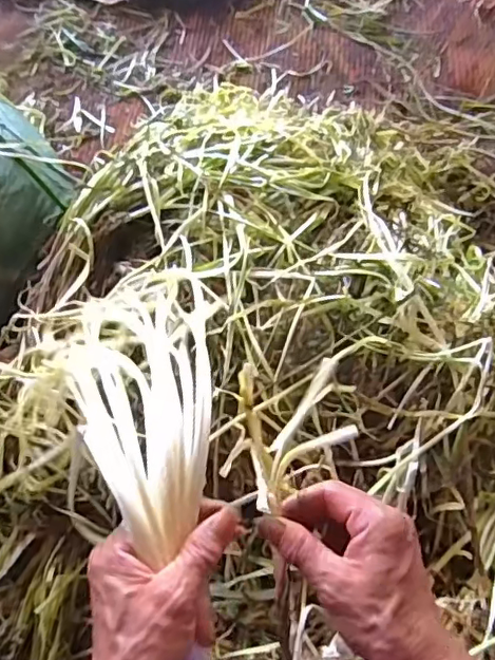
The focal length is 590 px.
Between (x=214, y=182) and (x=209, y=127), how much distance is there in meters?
0.14

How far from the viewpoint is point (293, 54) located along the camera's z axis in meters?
1.12

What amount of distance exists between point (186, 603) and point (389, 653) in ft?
0.33

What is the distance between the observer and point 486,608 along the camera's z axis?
524 mm

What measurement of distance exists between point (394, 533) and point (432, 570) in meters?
0.29

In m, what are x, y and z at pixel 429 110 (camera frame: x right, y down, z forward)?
(0.325, -0.394, 1.043)

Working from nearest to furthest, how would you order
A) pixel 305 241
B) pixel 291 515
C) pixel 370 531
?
pixel 370 531 → pixel 291 515 → pixel 305 241

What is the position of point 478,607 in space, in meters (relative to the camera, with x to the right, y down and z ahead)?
(0.205, 0.245, 0.525)

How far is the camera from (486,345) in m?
0.59

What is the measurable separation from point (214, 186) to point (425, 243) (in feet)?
0.91

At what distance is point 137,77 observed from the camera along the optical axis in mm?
1121

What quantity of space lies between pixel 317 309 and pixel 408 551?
32.8 cm

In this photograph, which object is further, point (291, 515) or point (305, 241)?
point (305, 241)

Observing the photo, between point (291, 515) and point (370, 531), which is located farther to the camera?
point (291, 515)

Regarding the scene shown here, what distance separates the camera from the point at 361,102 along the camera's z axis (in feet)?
3.46

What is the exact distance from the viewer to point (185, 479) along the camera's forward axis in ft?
1.06

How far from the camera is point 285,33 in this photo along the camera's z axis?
3.795 feet

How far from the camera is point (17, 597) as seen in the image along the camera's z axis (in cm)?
61.9

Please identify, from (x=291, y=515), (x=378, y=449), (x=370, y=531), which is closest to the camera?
(x=370, y=531)

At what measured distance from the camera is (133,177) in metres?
0.71

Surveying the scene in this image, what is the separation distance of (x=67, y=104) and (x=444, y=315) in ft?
2.76

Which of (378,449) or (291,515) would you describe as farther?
(378,449)

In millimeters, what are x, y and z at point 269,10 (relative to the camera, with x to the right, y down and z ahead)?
(46, -658, 1191)
